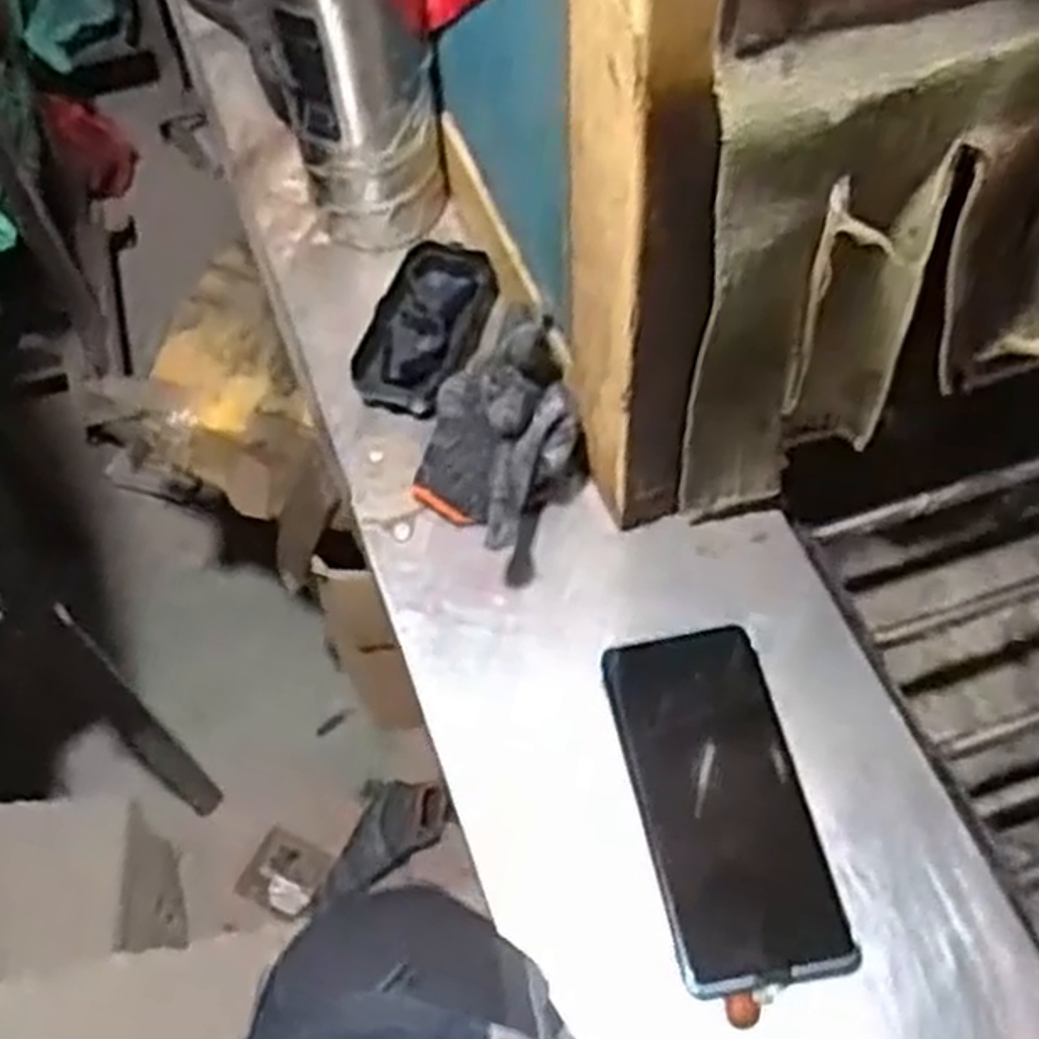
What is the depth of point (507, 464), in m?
0.555
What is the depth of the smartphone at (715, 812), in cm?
52.1
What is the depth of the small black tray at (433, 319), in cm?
66.9
